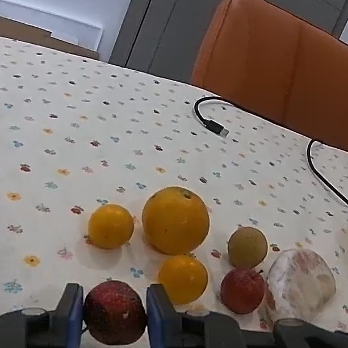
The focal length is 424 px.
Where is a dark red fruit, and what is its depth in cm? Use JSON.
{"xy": [114, 313], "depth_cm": 13.2}
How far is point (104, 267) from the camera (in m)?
0.214
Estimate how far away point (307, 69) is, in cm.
68.3
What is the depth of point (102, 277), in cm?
20.7
